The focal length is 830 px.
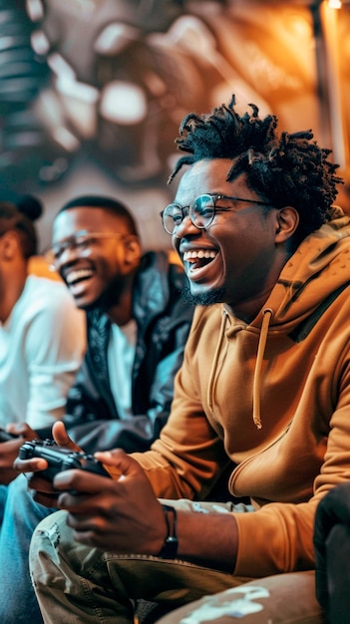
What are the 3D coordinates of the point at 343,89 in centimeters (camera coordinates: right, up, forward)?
(72, 96, 358)

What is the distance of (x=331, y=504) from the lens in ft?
3.76

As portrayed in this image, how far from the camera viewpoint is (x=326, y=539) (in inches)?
46.0

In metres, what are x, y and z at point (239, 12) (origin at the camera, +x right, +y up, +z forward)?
(0.29, 1.32, 3.67)

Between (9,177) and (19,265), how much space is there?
743 mm

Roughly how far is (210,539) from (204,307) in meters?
0.68

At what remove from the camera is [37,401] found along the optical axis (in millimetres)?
2768

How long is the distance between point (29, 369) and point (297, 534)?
1736 millimetres

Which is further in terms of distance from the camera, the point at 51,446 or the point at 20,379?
the point at 20,379

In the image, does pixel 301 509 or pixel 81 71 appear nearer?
pixel 301 509

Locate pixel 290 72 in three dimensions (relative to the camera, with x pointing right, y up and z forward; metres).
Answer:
(0.50, 1.04, 3.62)

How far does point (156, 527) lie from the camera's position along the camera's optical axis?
1.23m

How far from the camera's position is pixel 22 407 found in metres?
2.90

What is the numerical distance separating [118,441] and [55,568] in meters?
0.77

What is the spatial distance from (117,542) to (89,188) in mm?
2734

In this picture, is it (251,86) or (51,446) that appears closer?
(51,446)

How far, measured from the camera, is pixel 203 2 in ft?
12.1

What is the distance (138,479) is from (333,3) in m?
2.84

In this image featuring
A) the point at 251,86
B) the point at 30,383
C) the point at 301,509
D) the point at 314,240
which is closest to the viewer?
the point at 301,509

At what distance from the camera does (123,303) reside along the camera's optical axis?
2.62 meters

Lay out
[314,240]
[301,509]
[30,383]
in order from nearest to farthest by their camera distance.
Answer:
1. [301,509]
2. [314,240]
3. [30,383]

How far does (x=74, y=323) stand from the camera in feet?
9.52

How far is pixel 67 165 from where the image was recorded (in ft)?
12.4
